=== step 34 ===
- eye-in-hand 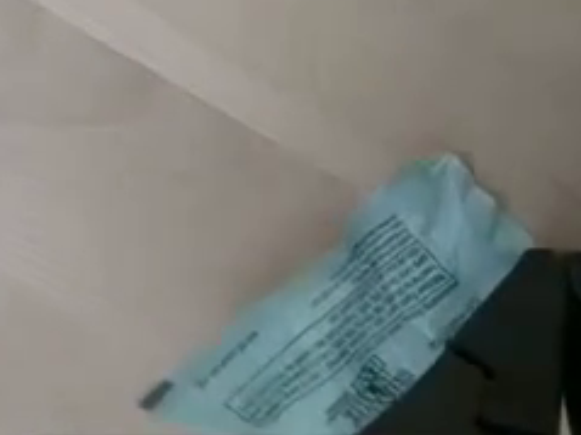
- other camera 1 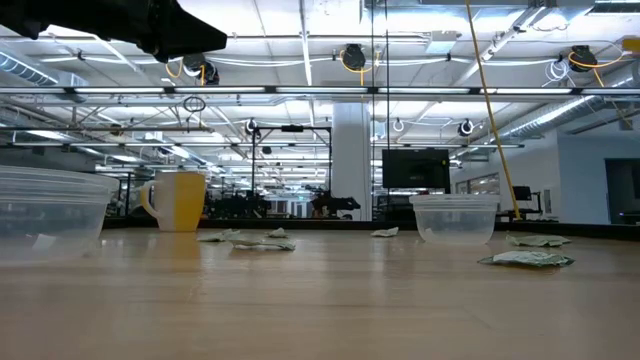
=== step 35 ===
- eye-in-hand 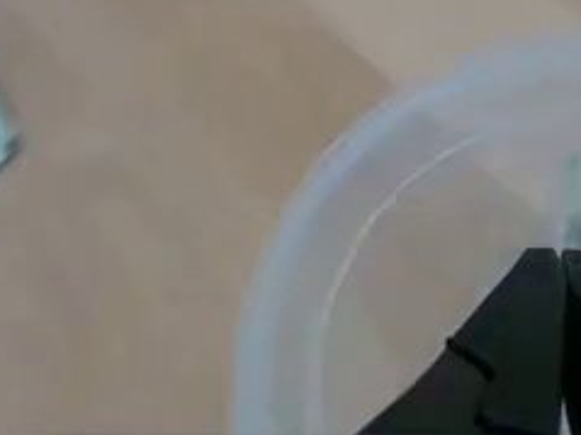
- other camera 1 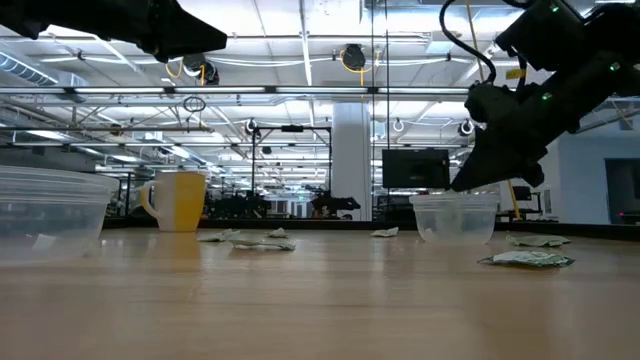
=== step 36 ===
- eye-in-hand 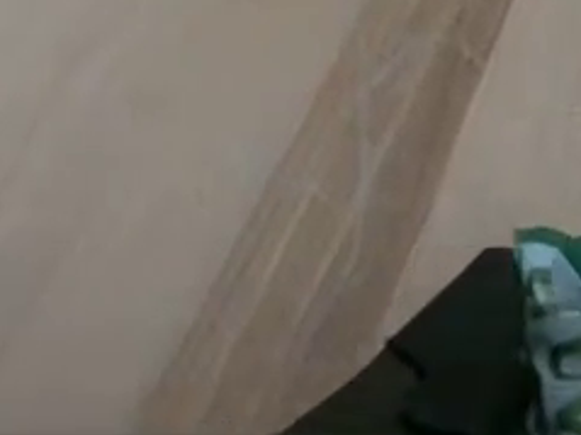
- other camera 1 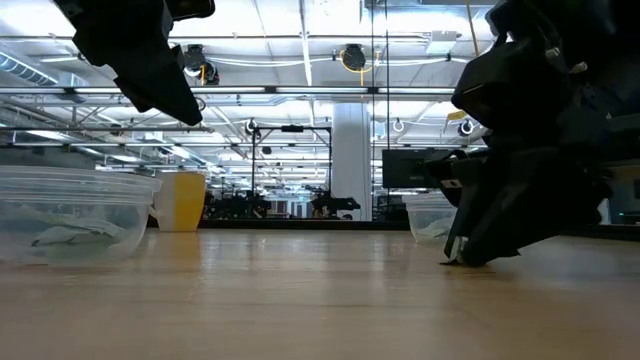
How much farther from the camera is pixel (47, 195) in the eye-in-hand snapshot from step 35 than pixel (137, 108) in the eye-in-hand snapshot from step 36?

14.1cm

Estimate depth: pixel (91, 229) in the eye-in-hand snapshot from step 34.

Around 14.2cm

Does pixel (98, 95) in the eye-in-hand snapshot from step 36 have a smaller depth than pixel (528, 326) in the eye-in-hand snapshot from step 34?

Nope

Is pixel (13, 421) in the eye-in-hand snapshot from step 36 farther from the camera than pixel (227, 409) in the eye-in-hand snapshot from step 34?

Nope

